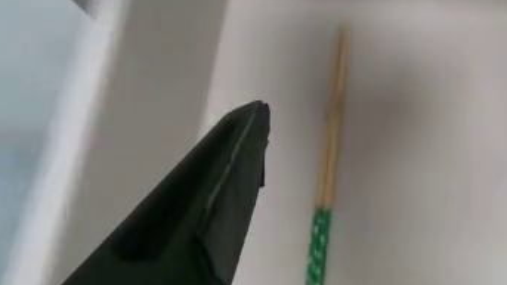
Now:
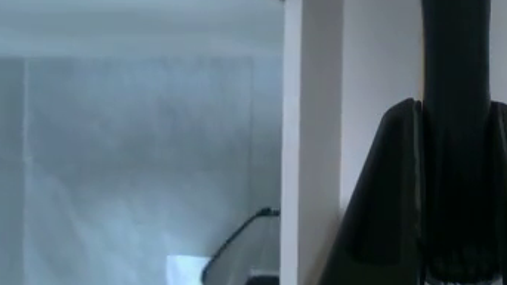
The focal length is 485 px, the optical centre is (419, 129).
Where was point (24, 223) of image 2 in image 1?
out of view
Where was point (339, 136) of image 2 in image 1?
hidden
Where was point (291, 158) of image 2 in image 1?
out of view
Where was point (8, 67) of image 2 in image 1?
out of view
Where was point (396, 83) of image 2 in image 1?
[283, 185]
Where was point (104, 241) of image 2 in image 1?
out of view
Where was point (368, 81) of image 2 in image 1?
hidden
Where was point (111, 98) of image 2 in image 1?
out of view
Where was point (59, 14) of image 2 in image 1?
out of view
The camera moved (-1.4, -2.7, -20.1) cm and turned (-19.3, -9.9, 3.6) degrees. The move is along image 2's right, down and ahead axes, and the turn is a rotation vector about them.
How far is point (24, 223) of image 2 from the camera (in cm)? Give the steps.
Same point in image 1: out of view, so can't triangulate
Depth by eye ≈ 110.6 cm
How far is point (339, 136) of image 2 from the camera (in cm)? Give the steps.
Same point in image 1: hidden, so can't triangulate
Depth by eye ≈ 59.4 cm
